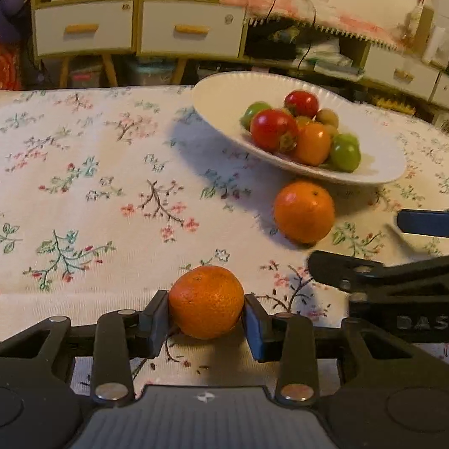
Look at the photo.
- What would you say the width of the small orange mandarin located at (x=206, y=302) is? A rough figure will do.
- Best guess: 3 centimeters.
- whats closer to the camera the flowered tablecloth located at (x=46, y=201) or the table stand drawer cabinets located at (x=139, y=28)
- That's the flowered tablecloth.
- Which of the small orange mandarin located at (x=206, y=302) and the white plate located at (x=375, y=167) is at the front, depth-wise?
- The closer one is the small orange mandarin.
